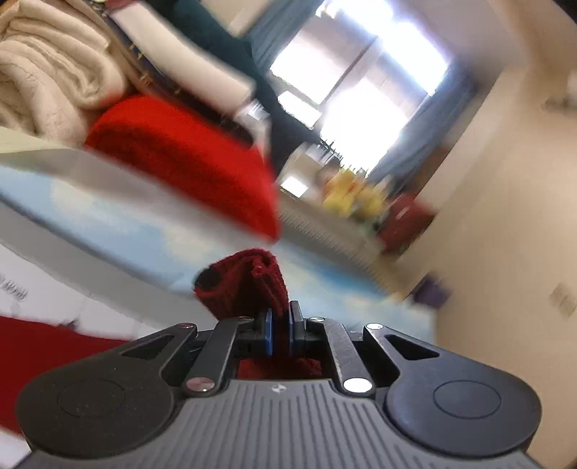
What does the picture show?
A tilted, partly blurred view past a black two-fingered gripper shows a dark red piece of fabric between the fingers, with folded red and cream textiles behind it.
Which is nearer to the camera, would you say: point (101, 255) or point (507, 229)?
point (101, 255)
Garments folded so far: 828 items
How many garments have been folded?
828 items
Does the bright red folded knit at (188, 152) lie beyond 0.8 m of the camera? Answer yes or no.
no
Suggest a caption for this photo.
A black gripper reaches toward dark red fabric near a pile of soft textiles.
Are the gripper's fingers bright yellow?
No, the gripper's fingers are black.
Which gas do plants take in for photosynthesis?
Carbon dioxide
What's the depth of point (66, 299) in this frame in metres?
0.307
